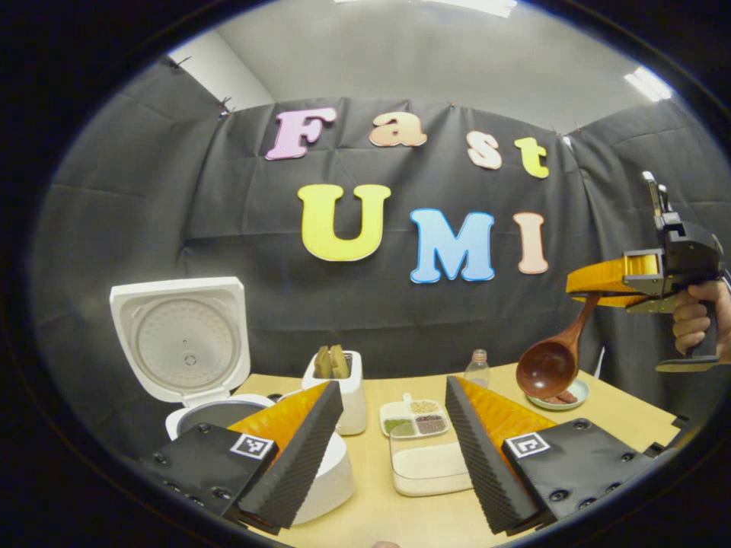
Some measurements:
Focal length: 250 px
Query: Of the plate at <563, 396> and the cooker at <206, 396>, which sits deeper in the scene?
Result: The plate.
Query: What is the distance between the camera and the bottle at <478, 370>, in cm?
Result: 47.2 cm.
Query: Give me the direct distance from the bottle at <478, 370> to the cooker at <206, 396>. Report lengths in cm.
Result: 60.3 cm.
